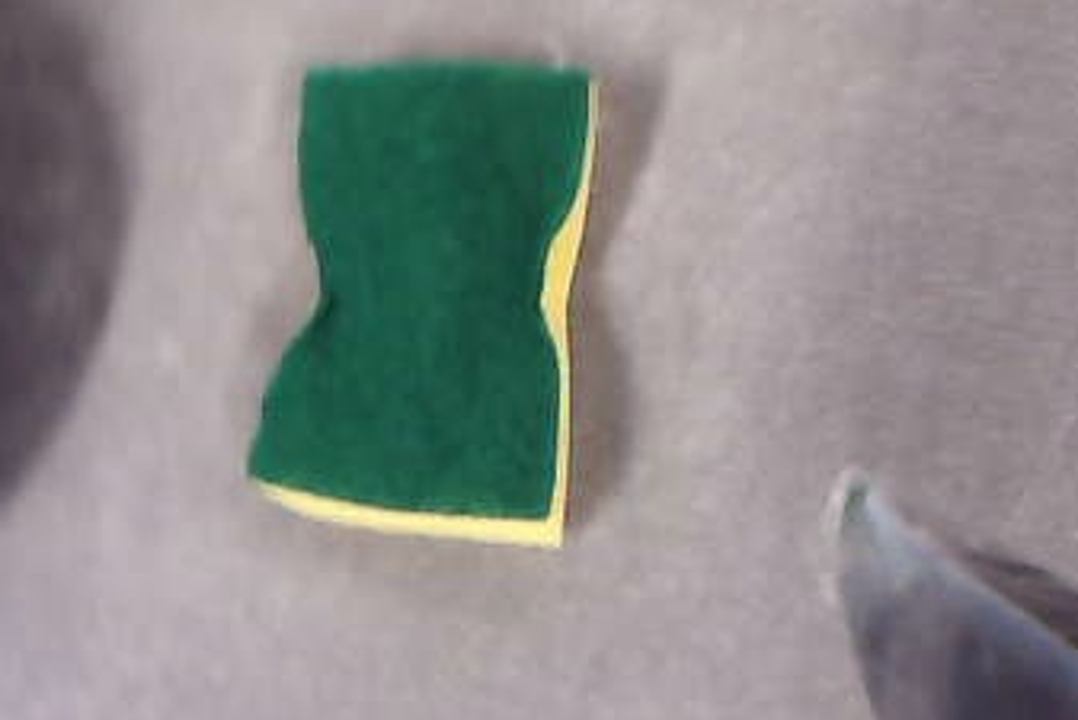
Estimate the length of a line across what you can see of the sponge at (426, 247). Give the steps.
Physical size ~ 10.1 cm
Endpoints: (403, 531), (442, 62)
Apparent size = sqrt((442 - 403)**2 + (531 - 62)**2) = 471 px
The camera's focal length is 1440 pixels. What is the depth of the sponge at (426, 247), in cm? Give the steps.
Distance = focal length * physical size / apparent size = 1440 * 10.1 / 471 = 30.9 cm
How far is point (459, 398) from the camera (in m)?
0.292
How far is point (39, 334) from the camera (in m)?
0.363
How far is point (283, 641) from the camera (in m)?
0.323
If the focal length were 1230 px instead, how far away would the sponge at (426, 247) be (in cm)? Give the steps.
Distance = focal length * physical size / apparent size = 1230 * 10.1 / 471 = 26.4 cm
